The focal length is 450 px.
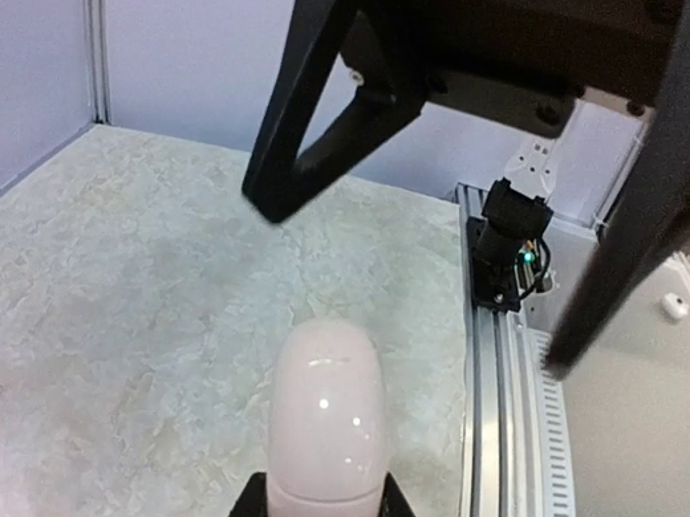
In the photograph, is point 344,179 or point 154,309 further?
point 344,179

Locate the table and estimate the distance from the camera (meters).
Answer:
[96,345], 0.413 meters

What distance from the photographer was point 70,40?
66.0 centimetres

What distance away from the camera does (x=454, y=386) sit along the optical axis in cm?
46.5

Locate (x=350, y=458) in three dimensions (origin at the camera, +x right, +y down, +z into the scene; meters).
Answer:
(0.001, 0.031, 0.066)

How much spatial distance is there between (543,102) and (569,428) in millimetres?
441

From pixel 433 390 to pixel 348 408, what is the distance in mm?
414

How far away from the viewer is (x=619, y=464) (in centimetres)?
40.9

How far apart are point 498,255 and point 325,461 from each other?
0.574 meters

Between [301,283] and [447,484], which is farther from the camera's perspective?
[301,283]

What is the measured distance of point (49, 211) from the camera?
554 mm

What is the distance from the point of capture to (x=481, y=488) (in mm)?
375

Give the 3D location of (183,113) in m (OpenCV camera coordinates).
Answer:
(-0.309, -0.282, 0.805)

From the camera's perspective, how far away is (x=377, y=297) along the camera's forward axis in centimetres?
54.9

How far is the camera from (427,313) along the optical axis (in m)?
0.543

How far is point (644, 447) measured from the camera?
0.430m

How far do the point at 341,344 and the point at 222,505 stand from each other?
0.326 meters

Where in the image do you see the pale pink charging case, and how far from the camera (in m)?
(325, 431), 0.067 m

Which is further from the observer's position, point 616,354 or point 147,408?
point 616,354
